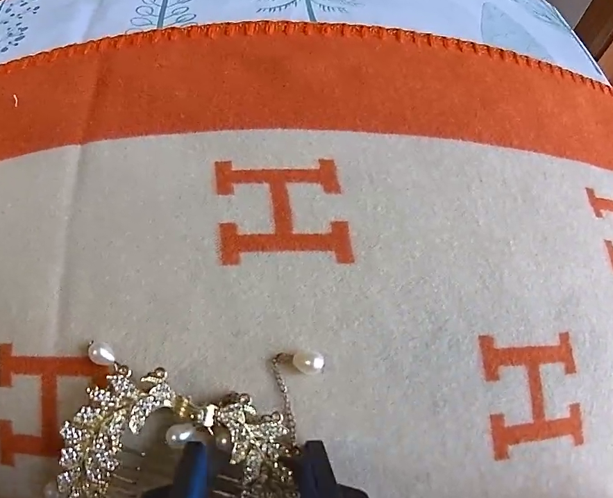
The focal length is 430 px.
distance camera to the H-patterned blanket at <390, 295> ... 14.4 centimetres
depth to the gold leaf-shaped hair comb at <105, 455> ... 10.9 centimetres
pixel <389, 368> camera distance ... 13.3 centimetres
